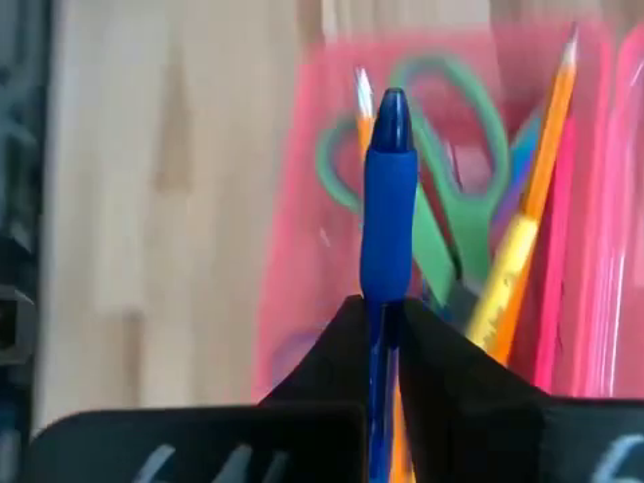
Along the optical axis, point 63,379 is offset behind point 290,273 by 0.06 m.
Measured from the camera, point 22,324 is 0.29 m away.
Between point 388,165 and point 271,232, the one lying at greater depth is point 271,232.
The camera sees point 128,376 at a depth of 0.27 m.
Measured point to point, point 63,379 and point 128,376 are 0.06 m apart.
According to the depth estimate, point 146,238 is 0.28 m from the camera.
